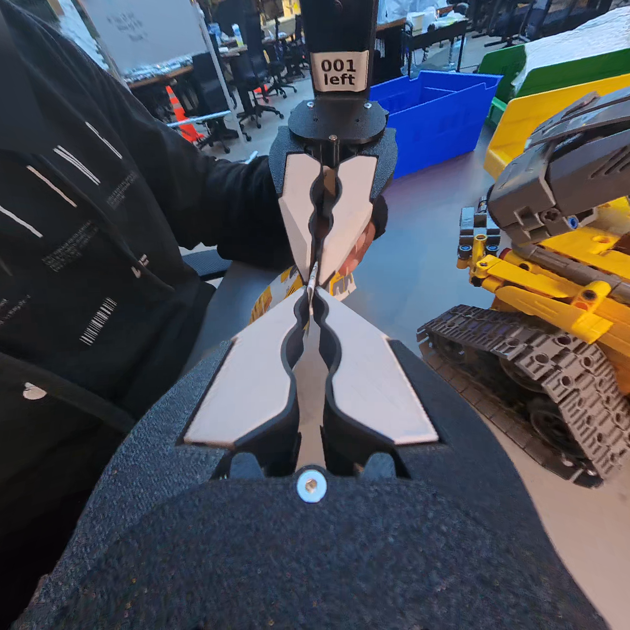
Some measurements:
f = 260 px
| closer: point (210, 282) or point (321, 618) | point (321, 618) |
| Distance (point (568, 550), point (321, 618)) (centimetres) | 19.5 |
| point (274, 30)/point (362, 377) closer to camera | point (362, 377) |
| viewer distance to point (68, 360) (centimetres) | 19.8 |
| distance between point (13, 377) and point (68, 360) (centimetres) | 3.3 |
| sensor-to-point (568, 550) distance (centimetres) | 14.5 |
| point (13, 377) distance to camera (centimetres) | 16.5 |
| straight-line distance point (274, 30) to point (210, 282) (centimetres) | 647.6 |
